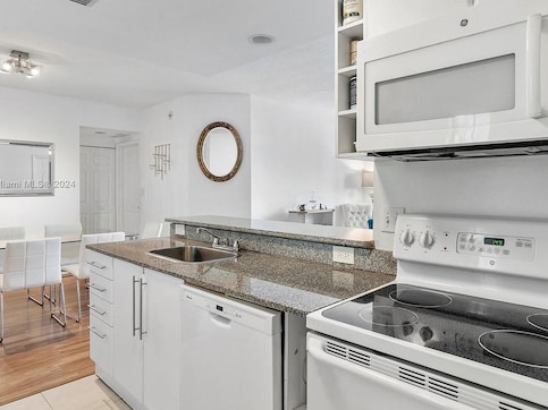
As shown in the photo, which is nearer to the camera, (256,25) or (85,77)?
(256,25)

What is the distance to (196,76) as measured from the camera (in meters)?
4.47

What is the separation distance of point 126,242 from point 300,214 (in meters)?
3.47

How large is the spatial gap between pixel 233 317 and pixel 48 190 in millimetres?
4797

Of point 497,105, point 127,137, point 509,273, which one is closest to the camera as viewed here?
point 497,105

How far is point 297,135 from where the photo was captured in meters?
6.10

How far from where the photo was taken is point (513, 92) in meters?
0.97

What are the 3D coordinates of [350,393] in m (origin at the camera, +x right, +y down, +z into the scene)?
(0.20, 0.48, 1.04)

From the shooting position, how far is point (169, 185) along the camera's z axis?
18.9 ft

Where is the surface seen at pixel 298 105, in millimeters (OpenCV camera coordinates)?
(391, -1539, 6033)

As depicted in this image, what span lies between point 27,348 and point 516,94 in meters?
3.48

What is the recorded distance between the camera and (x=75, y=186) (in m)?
5.51

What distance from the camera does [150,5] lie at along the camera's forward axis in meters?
2.05

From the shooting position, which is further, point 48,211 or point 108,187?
point 108,187

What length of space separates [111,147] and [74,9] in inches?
199

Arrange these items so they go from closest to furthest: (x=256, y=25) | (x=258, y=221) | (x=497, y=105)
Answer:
1. (x=497, y=105)
2. (x=256, y=25)
3. (x=258, y=221)

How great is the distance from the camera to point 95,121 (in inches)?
225

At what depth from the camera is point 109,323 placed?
2.32 meters

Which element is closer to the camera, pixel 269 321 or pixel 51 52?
pixel 269 321

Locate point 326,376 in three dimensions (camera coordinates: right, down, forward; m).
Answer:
(0.14, 0.46, 1.09)

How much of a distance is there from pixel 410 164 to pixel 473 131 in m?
0.53

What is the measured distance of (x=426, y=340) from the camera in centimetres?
96

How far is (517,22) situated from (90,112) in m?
5.74
